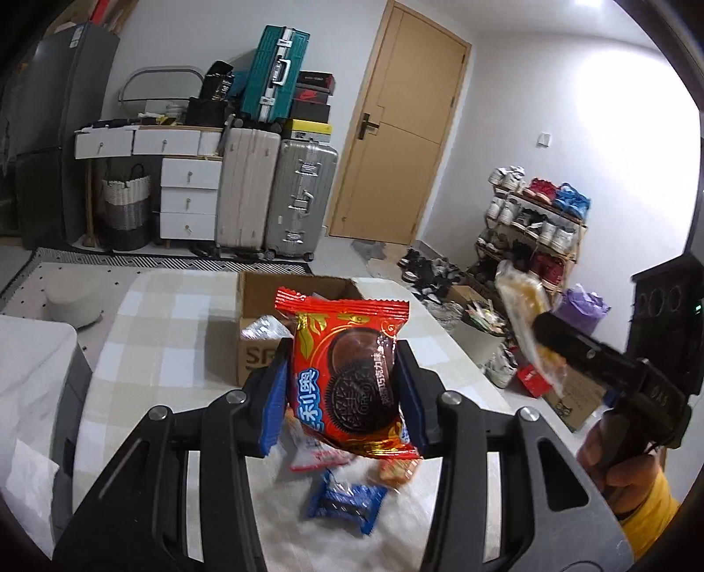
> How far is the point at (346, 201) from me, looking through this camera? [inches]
108.1
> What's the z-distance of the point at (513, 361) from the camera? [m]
1.337
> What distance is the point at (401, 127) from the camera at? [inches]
100.2
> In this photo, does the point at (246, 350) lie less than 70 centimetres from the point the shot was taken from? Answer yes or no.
yes
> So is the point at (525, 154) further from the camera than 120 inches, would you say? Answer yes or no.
no
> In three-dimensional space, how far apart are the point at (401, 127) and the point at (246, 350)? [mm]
2862
